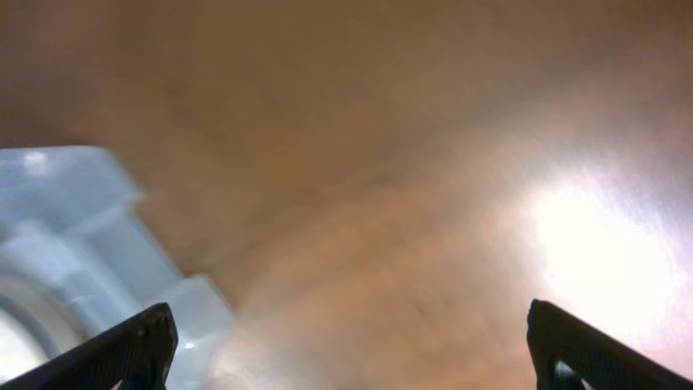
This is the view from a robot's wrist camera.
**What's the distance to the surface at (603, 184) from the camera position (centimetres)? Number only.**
31.7

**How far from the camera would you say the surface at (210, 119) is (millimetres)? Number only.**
332

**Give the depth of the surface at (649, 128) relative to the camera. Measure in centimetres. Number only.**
30.0

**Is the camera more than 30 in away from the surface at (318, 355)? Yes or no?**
no

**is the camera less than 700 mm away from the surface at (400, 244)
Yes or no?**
yes

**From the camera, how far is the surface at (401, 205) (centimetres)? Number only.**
33.9

